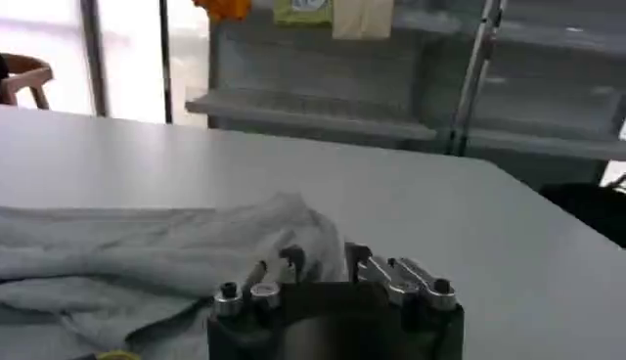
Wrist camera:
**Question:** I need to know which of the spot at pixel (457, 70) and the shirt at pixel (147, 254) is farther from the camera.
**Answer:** spot at pixel (457, 70)

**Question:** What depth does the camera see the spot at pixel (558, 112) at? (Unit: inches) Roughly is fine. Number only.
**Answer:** 58

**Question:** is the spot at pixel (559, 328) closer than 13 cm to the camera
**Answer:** no

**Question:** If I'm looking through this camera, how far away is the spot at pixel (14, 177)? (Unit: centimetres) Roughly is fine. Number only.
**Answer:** 35

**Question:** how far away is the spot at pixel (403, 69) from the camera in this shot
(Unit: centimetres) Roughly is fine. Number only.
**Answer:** 141

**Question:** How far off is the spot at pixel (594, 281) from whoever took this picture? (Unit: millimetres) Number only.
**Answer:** 296

